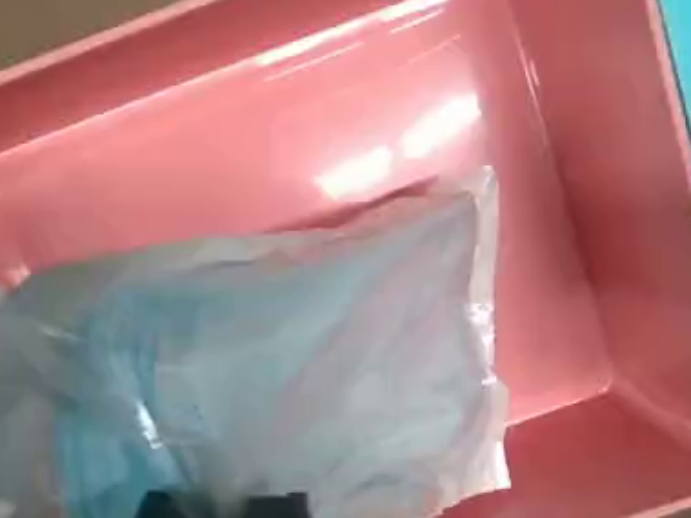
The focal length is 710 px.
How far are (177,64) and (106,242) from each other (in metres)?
0.10

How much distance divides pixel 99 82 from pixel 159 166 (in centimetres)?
5.8

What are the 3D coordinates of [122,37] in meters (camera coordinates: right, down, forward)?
(-0.080, -0.079, 0.250)

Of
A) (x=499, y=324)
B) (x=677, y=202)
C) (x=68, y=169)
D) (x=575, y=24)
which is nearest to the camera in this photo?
(x=677, y=202)

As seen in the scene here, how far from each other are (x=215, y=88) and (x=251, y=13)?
0.07 m

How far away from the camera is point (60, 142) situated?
0.34 meters

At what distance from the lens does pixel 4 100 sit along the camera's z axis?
26.8 cm

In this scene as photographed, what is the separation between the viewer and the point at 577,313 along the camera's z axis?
1.235 ft

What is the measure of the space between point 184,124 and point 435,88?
12.4cm

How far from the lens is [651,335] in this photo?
1.082 ft

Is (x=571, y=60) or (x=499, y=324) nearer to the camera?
(x=571, y=60)

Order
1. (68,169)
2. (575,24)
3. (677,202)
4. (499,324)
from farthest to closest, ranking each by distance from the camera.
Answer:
(499,324)
(68,169)
(575,24)
(677,202)

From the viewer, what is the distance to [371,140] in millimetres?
357

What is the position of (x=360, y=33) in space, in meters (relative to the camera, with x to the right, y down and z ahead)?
(0.006, -0.108, 0.351)

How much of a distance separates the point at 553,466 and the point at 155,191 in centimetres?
23.3

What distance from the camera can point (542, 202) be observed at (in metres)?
0.37

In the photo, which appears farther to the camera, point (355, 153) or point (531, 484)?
point (355, 153)

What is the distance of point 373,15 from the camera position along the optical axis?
350mm

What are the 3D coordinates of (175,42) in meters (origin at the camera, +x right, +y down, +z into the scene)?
(-0.069, -0.087, 0.284)

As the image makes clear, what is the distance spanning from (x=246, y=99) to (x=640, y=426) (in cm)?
24.7

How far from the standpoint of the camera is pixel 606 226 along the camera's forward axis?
1.110 ft

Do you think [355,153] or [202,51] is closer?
[202,51]

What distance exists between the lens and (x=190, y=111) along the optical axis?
0.35m
